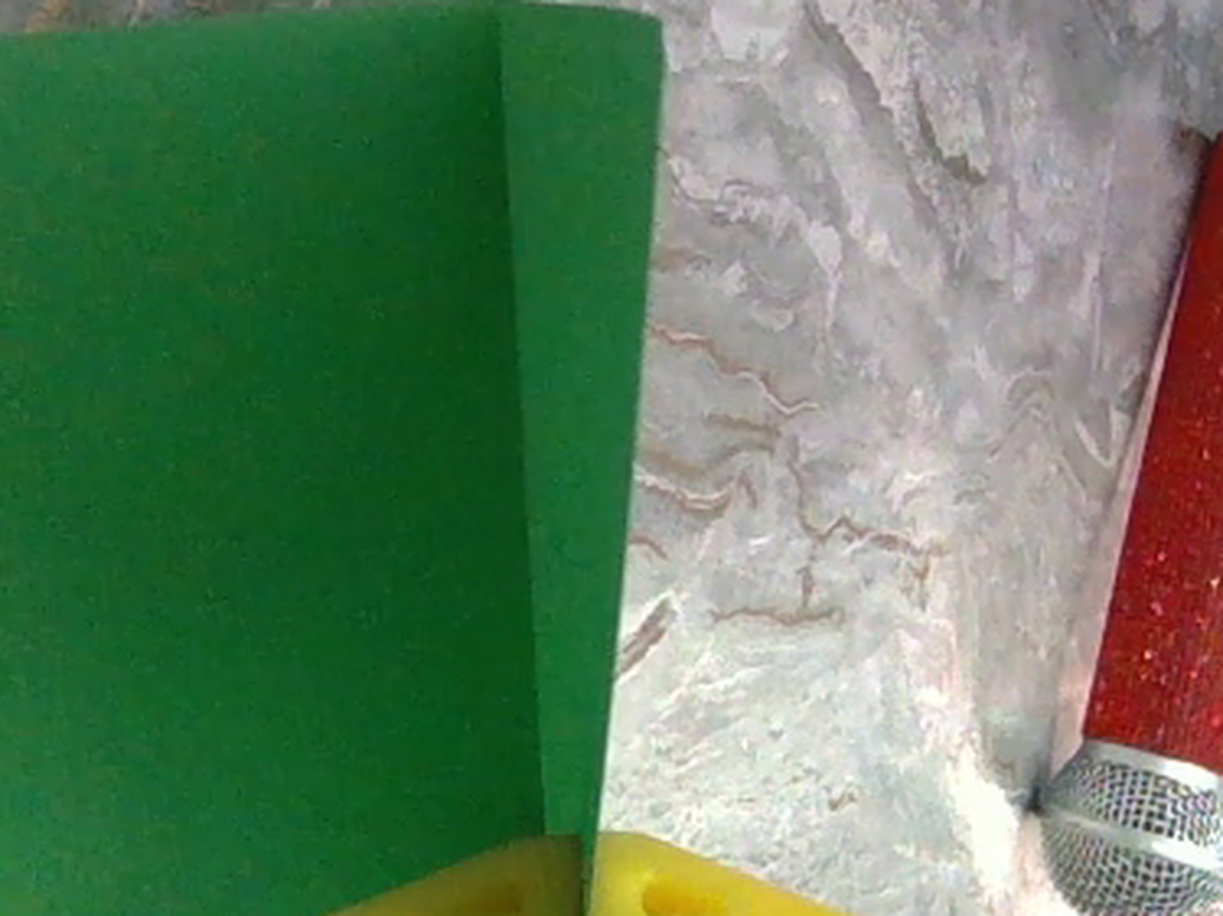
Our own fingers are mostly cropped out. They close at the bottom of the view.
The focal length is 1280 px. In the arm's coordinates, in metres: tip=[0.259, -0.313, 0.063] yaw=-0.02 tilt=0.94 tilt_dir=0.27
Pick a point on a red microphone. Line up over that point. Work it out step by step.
Red microphone: at (1211, 490)
Where the gripper would land: (215, 746)
Offset right in the picture ≈ 0.303 m
Offset up in the picture ≈ -0.037 m (measured parallel to the ground, though from here the point appears above the landing spot)
Picture right, in the arm's axes = (cos(yaw), sin(yaw)) = (cos(-0.02), sin(-0.02)) = (1.000, -0.020)
Picture up, in the arm's axes = (-sin(yaw), cos(yaw)) = (0.020, 1.000)
Move = offset right × picture right + offset up × picture up = 0.303 × (1.000, -0.020) + (-0.037) × (0.020, 1.000) = (0.302, -0.043) m
Target = tip + move = (0.259, -0.313) + (0.302, -0.043) = (0.561, -0.356) m
Distance to move = √(0.302² + (-0.043)²) = 0.305 m
Lined up to begin with (within 0.02 m)? 0.305 ≥ 0.02, so no
